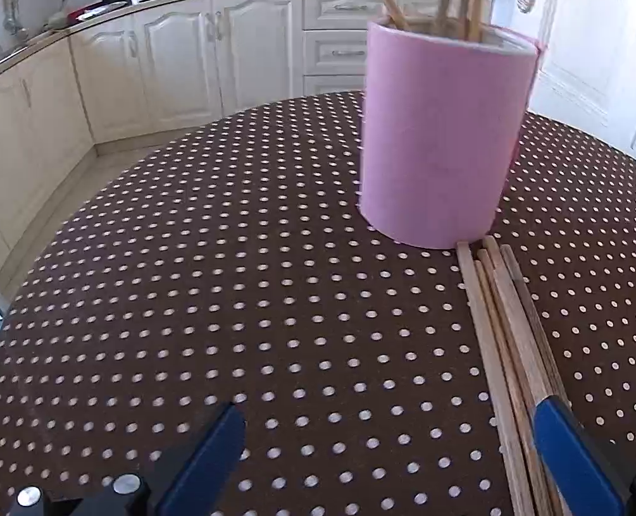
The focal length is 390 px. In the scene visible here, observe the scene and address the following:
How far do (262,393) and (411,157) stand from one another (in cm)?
11.9

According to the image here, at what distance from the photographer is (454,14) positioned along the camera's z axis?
0.174 metres

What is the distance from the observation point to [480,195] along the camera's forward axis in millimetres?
179

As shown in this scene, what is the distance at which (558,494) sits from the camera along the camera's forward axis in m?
0.098

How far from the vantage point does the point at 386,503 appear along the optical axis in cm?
11.0

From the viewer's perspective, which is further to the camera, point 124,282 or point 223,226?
point 223,226

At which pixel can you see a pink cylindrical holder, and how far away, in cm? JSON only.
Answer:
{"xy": [442, 136], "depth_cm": 15.7}

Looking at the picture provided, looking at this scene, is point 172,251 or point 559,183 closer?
point 172,251

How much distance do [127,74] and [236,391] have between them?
1951 millimetres

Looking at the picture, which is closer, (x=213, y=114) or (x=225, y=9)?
(x=225, y=9)

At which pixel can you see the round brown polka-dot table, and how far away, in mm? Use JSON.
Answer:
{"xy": [261, 317], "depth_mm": 171}

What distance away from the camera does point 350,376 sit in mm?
147

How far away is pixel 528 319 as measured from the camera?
0.506 feet

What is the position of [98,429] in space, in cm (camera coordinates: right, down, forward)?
(-9.6, 6.7, 13.4)

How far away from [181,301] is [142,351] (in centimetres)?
3.1

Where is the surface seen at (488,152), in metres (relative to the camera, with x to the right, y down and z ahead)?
(0.076, -0.051, 0.163)

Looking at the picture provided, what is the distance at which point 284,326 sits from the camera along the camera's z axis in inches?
6.58

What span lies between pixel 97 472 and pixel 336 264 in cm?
14.7

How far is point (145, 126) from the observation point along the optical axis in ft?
5.869
